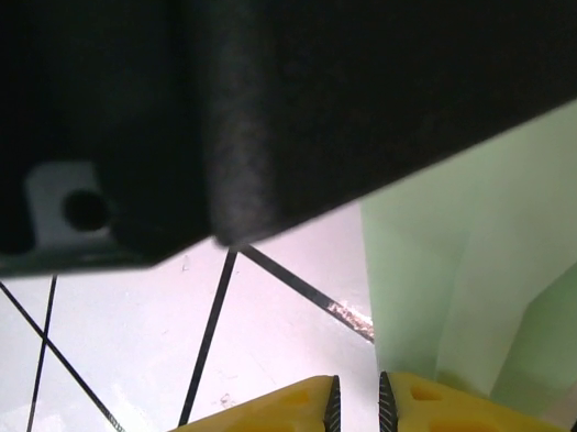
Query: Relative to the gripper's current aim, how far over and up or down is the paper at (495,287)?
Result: 2.8 cm to the right, then 2.3 cm up
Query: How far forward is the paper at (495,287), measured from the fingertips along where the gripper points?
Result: about 0.7 cm
